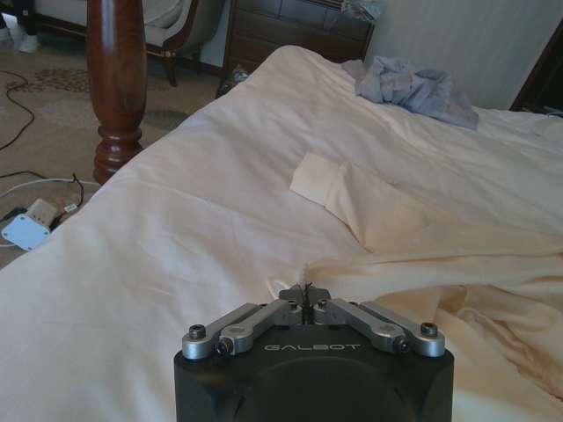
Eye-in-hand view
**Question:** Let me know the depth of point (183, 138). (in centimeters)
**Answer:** 48

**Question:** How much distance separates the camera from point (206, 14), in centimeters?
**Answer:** 278

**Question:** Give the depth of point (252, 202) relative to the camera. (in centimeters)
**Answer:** 38

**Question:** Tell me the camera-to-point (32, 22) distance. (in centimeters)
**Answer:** 271

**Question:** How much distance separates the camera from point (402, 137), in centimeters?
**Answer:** 78

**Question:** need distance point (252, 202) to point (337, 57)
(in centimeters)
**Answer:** 284

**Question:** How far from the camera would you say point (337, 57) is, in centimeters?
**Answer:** 287

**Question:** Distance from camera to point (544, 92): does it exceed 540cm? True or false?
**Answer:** False.

